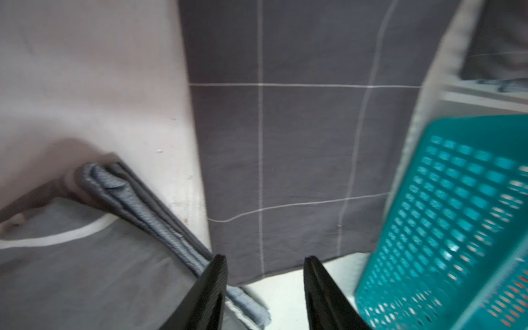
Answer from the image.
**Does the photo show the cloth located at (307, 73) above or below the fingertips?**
above

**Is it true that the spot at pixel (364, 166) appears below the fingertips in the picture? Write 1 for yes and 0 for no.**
0

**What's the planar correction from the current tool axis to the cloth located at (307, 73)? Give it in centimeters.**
right by 3.0, up by 8.2

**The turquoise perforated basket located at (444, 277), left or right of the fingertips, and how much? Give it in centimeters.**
right by 16.0

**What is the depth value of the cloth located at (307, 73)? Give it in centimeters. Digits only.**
12.9

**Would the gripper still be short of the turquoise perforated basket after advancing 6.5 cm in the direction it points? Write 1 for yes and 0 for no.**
0

